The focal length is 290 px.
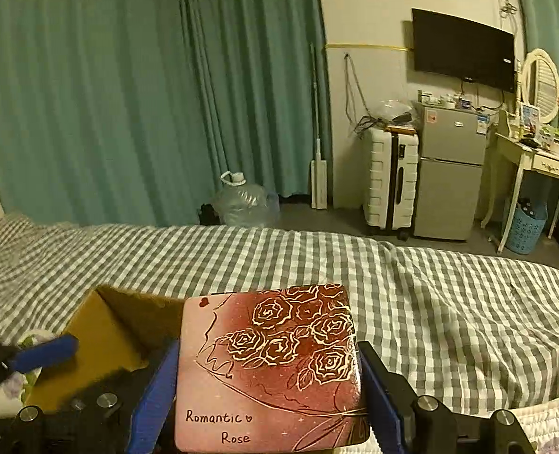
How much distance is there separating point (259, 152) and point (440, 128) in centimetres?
127.8

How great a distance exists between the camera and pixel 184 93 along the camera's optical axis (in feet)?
5.912

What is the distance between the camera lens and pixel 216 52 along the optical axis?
1837mm

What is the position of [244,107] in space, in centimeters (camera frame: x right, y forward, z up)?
(-24.8, 201.5, 88.2)

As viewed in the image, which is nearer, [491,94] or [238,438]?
[238,438]

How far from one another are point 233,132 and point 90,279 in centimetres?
191.0

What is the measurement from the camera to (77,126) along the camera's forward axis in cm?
100.0

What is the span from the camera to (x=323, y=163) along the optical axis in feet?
6.717

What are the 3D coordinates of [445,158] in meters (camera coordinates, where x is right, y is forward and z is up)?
(0.921, 1.419, 0.407)

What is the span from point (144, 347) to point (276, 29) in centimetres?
207.6

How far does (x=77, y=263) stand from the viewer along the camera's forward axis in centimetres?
42.1

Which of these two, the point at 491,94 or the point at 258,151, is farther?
the point at 258,151

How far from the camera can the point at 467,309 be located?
29.2 centimetres

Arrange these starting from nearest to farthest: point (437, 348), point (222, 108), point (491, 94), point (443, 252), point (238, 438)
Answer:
point (238, 438) < point (437, 348) < point (443, 252) < point (491, 94) < point (222, 108)

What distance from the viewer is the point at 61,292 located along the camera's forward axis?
0.353m

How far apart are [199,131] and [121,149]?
85.8 cm

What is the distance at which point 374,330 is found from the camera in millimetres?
287

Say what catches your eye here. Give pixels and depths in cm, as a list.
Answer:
- open cardboard box (105, 332): 22.4 cm
